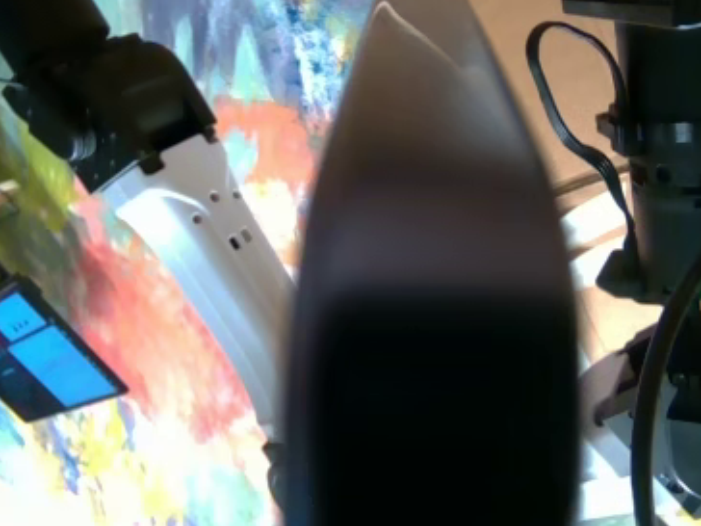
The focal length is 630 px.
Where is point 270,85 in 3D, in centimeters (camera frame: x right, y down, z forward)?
(-12.7, -28.3, 100.7)

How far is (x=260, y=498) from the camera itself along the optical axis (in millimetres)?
1610

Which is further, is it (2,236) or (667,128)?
(2,236)

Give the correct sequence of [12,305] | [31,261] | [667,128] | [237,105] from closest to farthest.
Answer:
[667,128] → [237,105] → [12,305] → [31,261]

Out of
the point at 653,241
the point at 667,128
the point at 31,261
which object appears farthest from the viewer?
the point at 31,261

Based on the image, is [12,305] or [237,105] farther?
[12,305]

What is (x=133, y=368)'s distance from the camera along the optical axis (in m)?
1.623

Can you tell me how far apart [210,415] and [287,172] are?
0.764 metres

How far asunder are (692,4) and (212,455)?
164.3 cm

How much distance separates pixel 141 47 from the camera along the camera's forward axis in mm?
369

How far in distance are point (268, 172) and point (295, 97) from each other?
0.485 ft

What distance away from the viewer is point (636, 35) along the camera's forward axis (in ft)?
0.631

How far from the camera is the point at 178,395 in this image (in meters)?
1.584

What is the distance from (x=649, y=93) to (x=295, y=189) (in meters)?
0.899

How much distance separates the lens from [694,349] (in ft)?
0.740

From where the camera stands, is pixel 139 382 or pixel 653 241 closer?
pixel 653 241

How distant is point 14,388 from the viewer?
165.5cm

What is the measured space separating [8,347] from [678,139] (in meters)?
1.714

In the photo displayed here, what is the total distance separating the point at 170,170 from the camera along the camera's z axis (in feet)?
1.177

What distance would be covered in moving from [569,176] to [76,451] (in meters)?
1.767

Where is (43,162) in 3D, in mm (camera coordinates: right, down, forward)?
(-698, -228, 1443)

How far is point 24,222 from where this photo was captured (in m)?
1.575

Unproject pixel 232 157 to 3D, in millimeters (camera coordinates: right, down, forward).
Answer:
(-207, -185, 1107)
